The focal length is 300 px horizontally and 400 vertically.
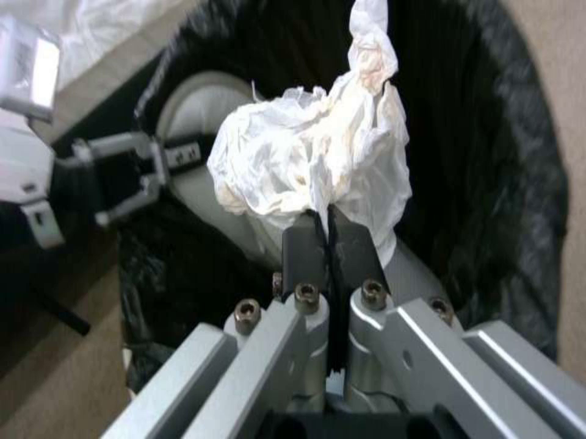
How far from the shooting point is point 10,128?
0.571 ft

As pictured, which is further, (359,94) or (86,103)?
(86,103)

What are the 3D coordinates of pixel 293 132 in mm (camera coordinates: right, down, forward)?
(-1, -30, 135)

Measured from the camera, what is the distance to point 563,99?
67.0 centimetres

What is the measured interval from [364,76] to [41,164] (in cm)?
19.4

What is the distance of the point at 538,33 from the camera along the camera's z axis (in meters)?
0.804

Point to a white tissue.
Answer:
(311, 164)

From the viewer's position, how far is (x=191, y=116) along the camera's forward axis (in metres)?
0.222

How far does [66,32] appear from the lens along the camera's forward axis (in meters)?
0.535

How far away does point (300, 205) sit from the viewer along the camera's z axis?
129 millimetres

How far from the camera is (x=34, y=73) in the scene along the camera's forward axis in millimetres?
176

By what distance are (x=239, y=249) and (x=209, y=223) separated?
34mm

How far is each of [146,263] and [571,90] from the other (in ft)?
2.936

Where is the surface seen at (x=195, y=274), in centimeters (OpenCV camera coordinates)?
(-8.2, 3.4, 24.3)

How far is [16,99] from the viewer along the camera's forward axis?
0.172 meters

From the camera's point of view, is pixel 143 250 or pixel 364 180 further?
pixel 143 250

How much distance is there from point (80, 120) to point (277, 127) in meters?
0.636
